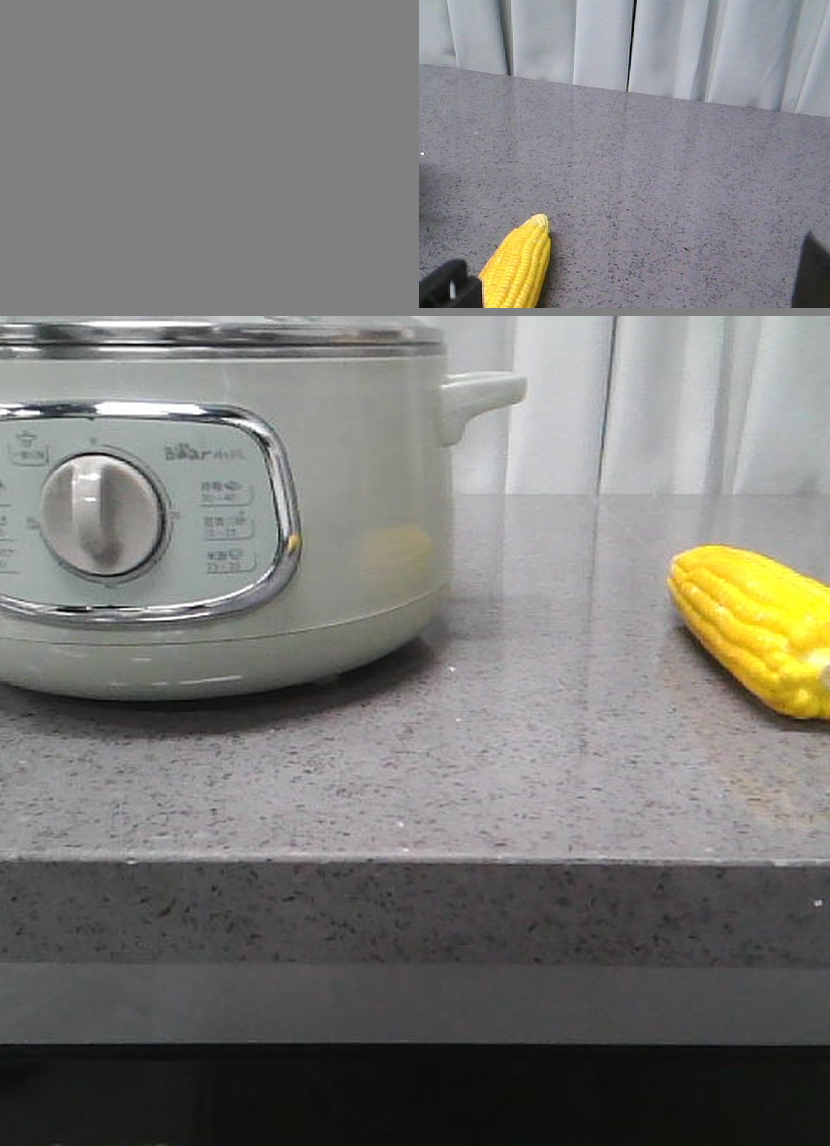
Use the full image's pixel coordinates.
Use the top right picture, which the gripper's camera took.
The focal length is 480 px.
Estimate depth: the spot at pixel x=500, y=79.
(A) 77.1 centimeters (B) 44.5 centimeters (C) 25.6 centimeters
A
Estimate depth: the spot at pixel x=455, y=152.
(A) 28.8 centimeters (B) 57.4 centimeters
B
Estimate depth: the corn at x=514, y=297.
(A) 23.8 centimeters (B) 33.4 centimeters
B
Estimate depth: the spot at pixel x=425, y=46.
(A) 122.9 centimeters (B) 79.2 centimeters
B
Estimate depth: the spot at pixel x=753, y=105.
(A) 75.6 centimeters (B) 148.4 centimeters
A
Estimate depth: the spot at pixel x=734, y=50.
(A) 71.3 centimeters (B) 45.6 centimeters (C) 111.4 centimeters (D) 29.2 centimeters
A
